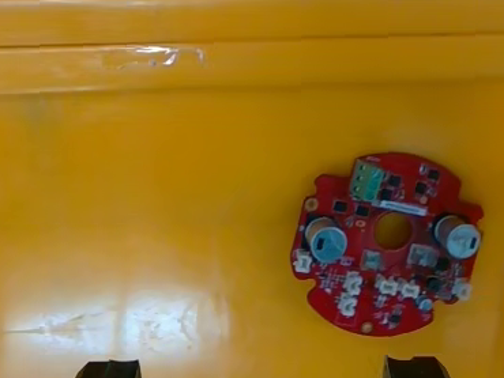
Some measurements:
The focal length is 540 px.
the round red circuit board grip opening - 89 millimetres
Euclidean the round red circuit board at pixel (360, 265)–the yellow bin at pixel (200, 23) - 146 millimetres
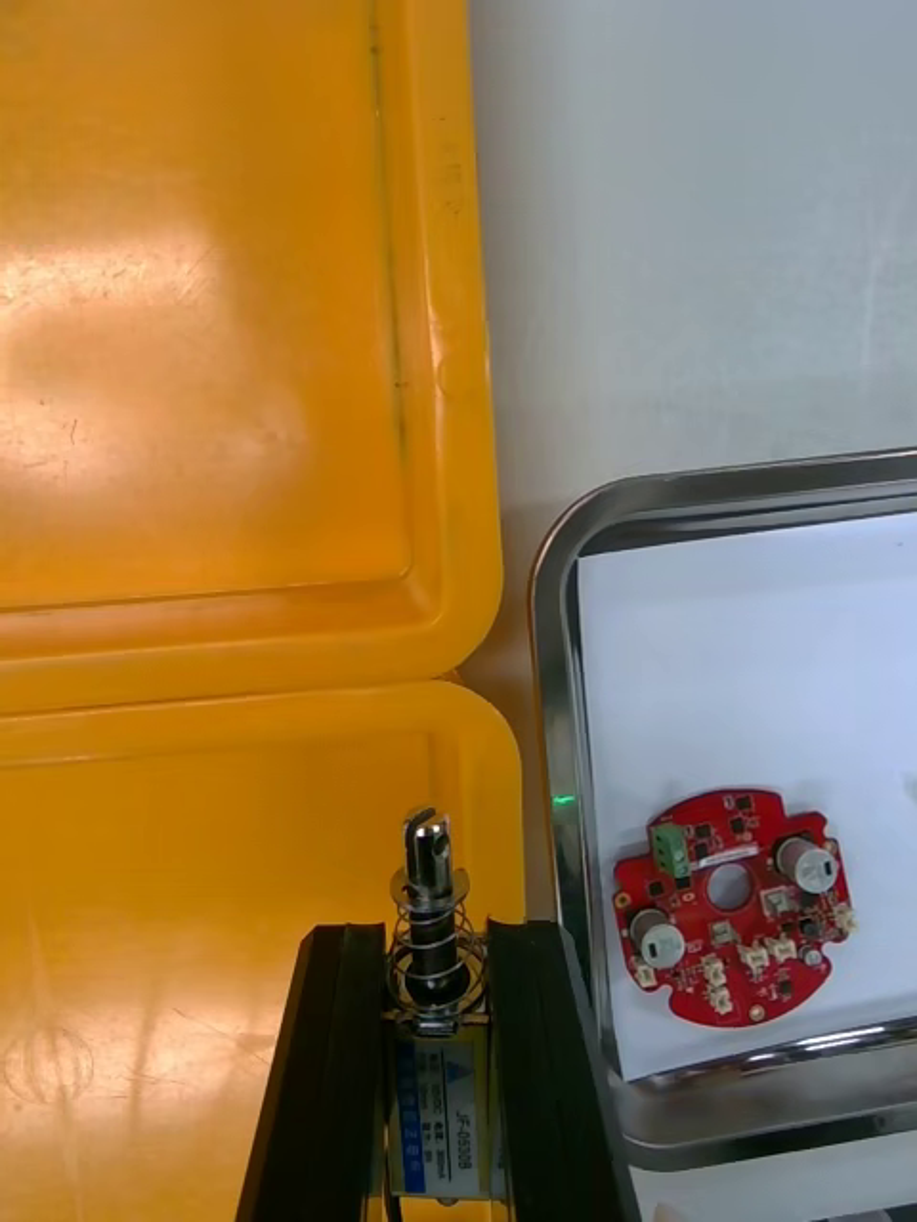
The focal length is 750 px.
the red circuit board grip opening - 92 millimetres
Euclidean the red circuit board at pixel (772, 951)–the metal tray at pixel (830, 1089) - 64 millimetres
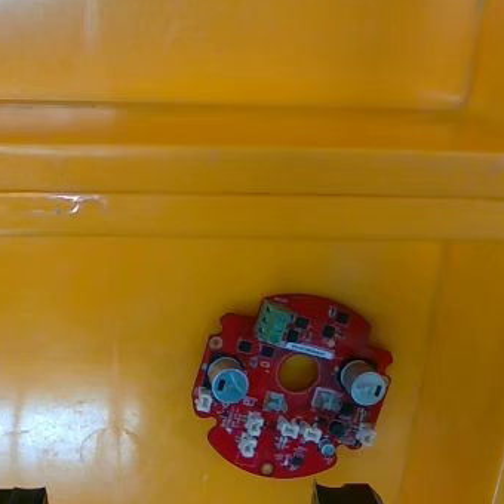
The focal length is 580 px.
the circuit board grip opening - 89 millimetres
